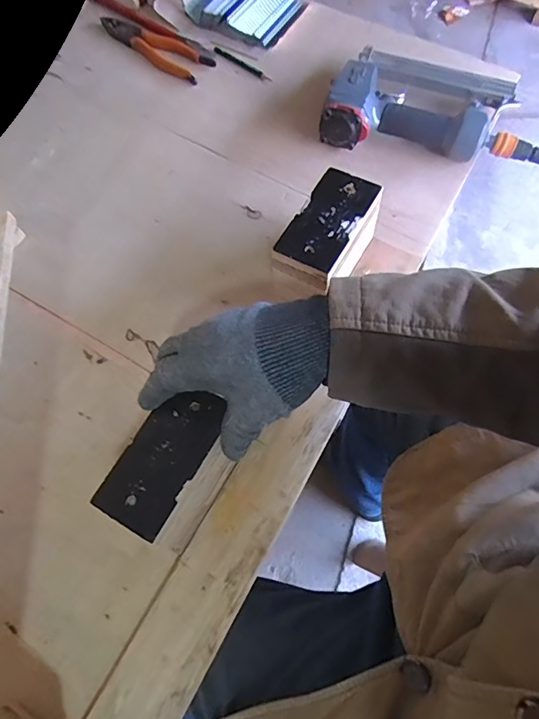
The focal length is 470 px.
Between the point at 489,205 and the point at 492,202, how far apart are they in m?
0.015

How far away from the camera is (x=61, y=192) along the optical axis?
57.3cm

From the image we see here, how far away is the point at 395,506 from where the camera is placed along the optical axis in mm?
483

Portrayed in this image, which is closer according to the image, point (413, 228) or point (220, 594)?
point (220, 594)

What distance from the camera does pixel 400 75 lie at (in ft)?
2.014

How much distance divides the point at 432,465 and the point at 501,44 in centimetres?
158.6

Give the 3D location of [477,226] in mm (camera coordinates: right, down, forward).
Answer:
(555, -355, 1249)

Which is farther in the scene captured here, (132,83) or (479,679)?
(132,83)

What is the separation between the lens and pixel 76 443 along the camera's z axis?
0.450 metres

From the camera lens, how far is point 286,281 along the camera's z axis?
0.464 metres

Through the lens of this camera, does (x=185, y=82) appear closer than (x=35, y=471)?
No

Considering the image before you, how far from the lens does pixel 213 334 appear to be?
324 mm

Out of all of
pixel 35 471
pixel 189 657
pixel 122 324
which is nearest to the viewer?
pixel 189 657

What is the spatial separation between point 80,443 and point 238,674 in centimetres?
26.3

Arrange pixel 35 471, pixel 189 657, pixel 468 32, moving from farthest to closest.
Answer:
pixel 468 32
pixel 35 471
pixel 189 657

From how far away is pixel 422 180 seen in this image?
23.21 inches

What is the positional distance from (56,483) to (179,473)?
0.161 metres

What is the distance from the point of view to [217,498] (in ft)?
1.348

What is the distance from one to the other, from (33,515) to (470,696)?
37.3 cm

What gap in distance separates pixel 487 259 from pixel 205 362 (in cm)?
112.4

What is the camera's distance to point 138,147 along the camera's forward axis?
1.956 feet

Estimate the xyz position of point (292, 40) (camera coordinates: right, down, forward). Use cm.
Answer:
(3.3, -45.0, 65.9)

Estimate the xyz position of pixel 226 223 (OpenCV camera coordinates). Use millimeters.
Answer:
(-51, -163, 559)
